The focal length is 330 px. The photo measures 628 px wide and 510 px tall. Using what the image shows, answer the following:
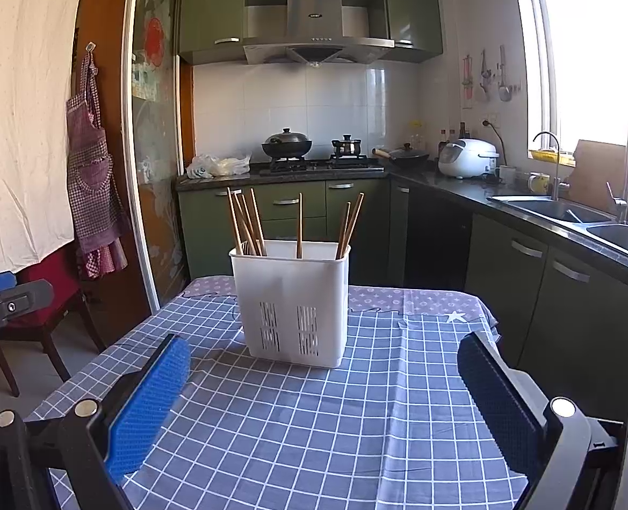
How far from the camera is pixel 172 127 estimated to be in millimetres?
1779

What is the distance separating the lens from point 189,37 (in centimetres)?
163.4

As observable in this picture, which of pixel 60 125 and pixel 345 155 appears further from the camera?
pixel 345 155

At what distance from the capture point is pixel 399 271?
6.339ft

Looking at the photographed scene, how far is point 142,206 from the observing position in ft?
4.464

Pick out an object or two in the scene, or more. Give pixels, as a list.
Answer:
- sink (590, 216)

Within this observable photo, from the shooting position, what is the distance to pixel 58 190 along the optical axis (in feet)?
3.415

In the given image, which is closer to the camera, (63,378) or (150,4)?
(63,378)

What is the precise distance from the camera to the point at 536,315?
0.781 meters

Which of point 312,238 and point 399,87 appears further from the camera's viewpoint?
point 399,87

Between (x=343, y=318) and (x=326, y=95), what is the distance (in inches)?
86.85

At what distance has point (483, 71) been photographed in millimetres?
1571

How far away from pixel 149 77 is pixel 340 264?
159.1 centimetres

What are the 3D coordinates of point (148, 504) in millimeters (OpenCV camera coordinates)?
(-158, 237, 217)

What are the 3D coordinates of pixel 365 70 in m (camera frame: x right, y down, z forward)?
(0.385, -1.388, 2.203)

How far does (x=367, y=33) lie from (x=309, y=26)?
0.573 m

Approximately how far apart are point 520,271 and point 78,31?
204.2cm

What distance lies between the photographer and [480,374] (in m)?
0.089
